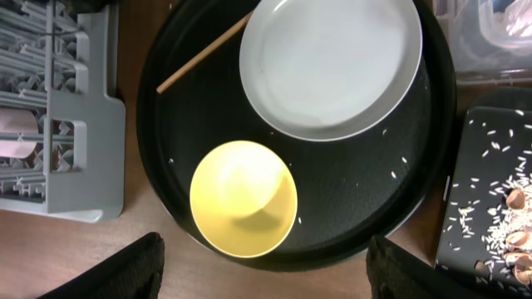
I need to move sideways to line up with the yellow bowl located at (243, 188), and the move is 2.5 cm left.
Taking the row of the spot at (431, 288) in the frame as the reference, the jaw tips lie above it.
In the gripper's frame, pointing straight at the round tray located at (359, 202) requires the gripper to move down.
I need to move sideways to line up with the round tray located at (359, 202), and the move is 10.0 cm right.
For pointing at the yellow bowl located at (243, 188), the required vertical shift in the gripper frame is down.
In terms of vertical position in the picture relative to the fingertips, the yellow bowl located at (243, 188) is further up.
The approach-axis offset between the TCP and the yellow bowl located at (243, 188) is 19.7 cm.
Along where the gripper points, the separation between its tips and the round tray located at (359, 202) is 16.5 cm.
